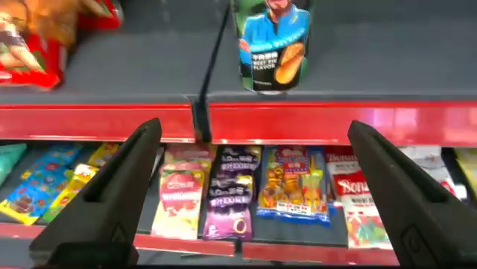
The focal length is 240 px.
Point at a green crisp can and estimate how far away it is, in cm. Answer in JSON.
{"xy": [272, 21], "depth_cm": 17.2}
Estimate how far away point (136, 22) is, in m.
0.352
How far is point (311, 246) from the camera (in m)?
0.509
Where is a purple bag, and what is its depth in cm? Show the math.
Pixel: (231, 190)
Endpoints: (209, 190), (252, 195)
Size in the image = sqrt((252 - 209)^2 + (195 - 190)^2) = 43 px
Actual size: about 10.4 cm
Distance from the camera = focal length * actual size / size in the image = 240 * 10.4 / 43 = 58.0 cm
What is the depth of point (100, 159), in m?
0.684
